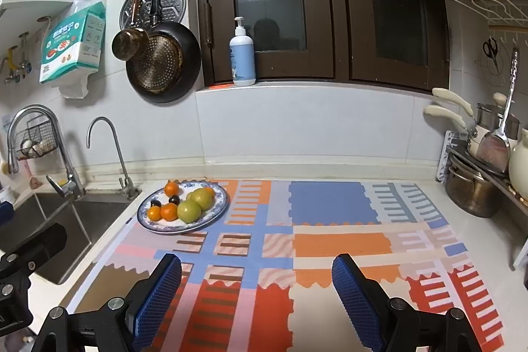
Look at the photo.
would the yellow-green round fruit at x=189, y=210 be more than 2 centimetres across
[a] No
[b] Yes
b
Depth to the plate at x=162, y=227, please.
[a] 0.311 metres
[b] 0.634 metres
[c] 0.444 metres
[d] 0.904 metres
c
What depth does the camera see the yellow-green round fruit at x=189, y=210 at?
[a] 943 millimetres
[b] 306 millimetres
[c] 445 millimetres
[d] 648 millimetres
c
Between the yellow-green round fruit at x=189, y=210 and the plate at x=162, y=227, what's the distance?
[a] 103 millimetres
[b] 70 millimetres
b
